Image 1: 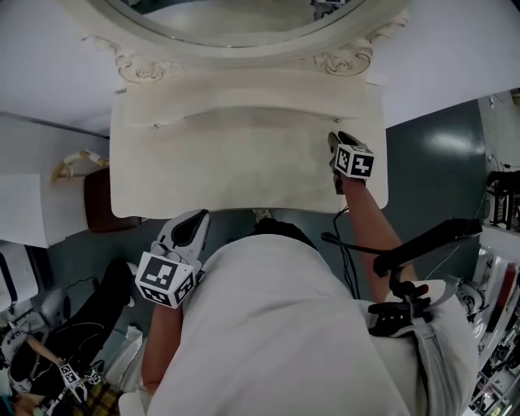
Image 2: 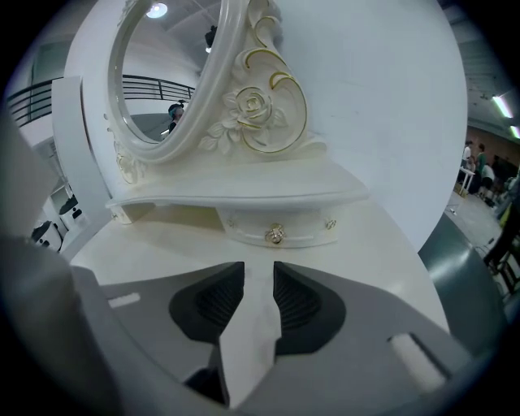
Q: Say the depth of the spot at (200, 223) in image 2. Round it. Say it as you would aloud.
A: ten inches
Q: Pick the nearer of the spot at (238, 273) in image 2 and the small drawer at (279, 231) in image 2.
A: the spot at (238, 273) in image 2
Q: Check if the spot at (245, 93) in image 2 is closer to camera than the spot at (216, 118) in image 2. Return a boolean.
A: true
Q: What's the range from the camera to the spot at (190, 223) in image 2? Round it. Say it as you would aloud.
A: ten inches
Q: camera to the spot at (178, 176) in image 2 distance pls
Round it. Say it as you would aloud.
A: eleven inches
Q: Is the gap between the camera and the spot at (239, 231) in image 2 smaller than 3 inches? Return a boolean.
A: false
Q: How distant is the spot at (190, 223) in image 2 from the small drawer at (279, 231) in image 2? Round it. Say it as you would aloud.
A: eight inches
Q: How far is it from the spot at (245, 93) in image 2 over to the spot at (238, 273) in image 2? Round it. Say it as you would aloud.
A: ten inches
